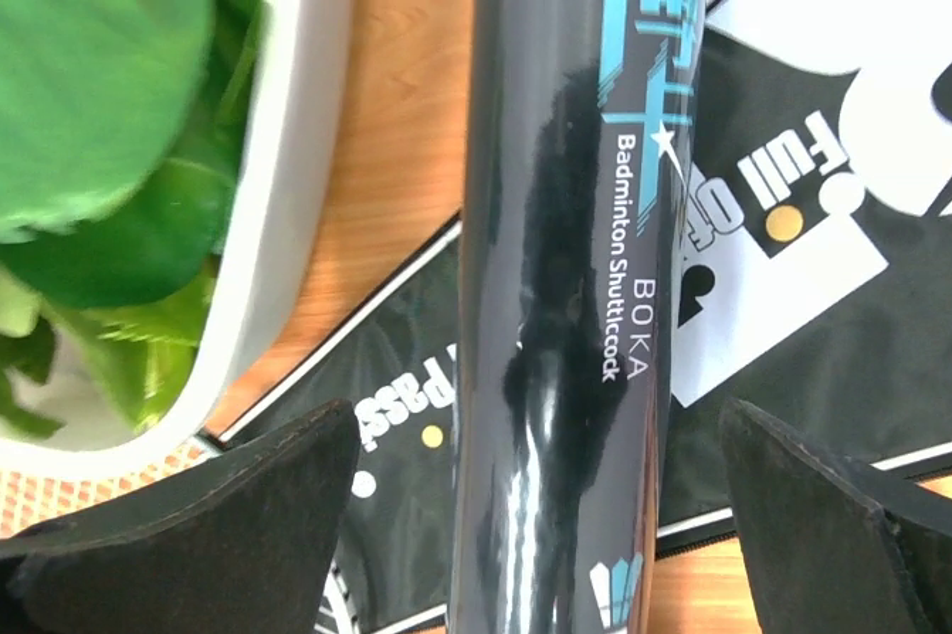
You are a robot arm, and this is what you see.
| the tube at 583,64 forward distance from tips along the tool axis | 2.8in. |
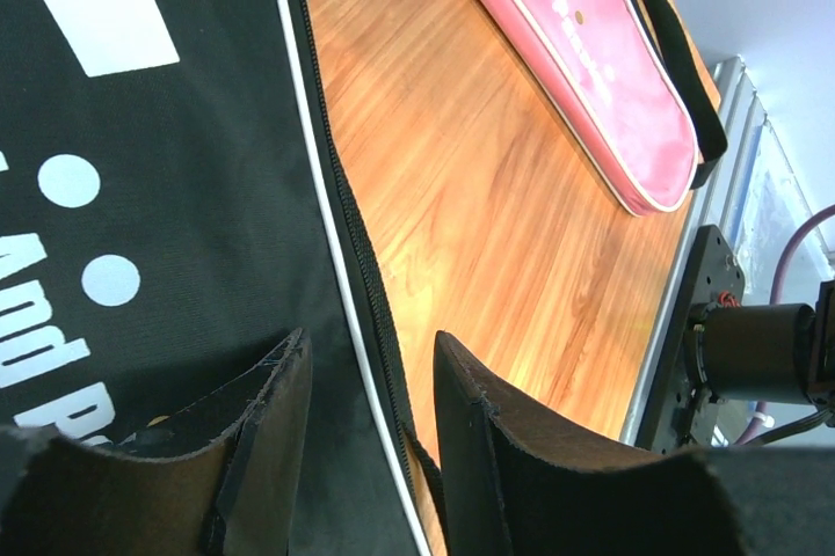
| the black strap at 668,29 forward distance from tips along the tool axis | 11.9in. |
